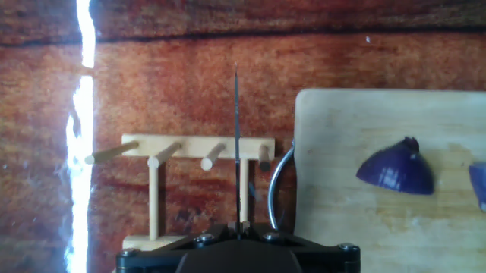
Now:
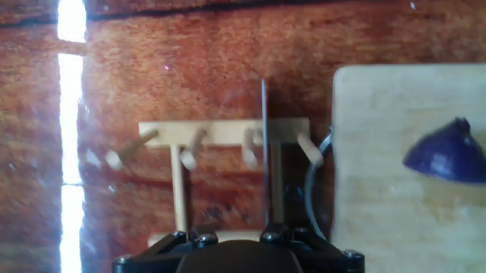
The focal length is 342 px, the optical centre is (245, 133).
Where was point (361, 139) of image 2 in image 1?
[318, 151]
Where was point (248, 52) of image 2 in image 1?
[221, 75]
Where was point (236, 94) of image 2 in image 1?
[209, 110]
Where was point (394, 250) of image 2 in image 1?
hidden
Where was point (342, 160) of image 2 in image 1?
[301, 170]
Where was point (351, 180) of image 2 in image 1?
[309, 189]
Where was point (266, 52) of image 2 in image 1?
[237, 75]
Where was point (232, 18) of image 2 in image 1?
[208, 45]
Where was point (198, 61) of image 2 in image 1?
[177, 80]
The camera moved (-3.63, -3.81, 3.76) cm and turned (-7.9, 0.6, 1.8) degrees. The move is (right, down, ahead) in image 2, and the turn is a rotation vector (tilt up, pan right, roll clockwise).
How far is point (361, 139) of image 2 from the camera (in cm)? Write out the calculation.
Match in image 1: (318, 151)
Lens distortion: small
Corrected for the turn = (318, 151) rotated by (7.9, -0.6, -1.8) degrees = (314, 102)
Disparity in x = 314 − 361 = -47 px
Pixels from centre = 314 − 245 = 69 px
Depth = (focal length × move right − pixels from centre × move ahead) / disparity = (342 × (-3.63) − 69 × 3.76) / (-47) = (-1241.46 − 259.44) / (-47) = -1500.9 / (-47) = 31.9 cm
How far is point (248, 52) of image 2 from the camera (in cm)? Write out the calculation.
Match in image 1: (221, 75)
Lens distortion: small
Corrected for the turn = (221, 75) rotated by (7.9, -0.6, -1.8) degrees = (214, 26)
Disparity in x = 214 − 248 = -34 px
Pixels from centre = 214 − 245 = -31 px
Depth = (focal length × move right − pixels from centre × move ahead) / disparity = (342 × (-3.63) − (-31) × 3.76) / (-34) = (-1241.46 − (-116.56)) / (-34) = -1124.9 / (-34) = 33.1 cm
